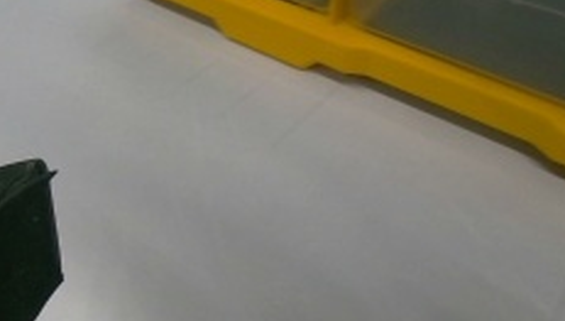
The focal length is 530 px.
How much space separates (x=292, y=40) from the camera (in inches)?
9.94

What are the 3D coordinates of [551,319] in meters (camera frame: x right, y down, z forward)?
(0.086, 0.051, 0.170)

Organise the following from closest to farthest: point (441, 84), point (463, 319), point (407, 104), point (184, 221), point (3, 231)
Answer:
point (3, 231) < point (463, 319) < point (184, 221) < point (441, 84) < point (407, 104)

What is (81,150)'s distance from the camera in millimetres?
222

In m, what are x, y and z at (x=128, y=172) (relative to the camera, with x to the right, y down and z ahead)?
(-0.062, 0.005, 0.214)

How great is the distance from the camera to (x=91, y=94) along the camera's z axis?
0.817 feet

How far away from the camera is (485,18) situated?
202 mm

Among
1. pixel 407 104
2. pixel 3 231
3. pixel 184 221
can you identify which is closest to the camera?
pixel 3 231

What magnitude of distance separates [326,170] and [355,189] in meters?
0.015

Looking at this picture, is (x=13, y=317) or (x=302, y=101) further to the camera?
(x=302, y=101)

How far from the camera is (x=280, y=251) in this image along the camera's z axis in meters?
0.188

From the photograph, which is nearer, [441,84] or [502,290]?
[502,290]

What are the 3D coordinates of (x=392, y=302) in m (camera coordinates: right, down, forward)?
(0.036, 0.047, 0.175)

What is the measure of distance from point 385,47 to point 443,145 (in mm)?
49

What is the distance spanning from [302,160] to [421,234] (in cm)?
5.6

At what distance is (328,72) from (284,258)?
4.31 inches

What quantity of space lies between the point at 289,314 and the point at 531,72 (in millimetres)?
128

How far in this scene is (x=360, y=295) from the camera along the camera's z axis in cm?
17.6

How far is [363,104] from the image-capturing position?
0.244 m

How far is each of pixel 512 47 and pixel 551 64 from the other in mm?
15

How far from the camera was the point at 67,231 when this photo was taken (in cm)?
19.3

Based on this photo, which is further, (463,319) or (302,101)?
(302,101)

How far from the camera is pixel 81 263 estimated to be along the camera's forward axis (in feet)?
0.602
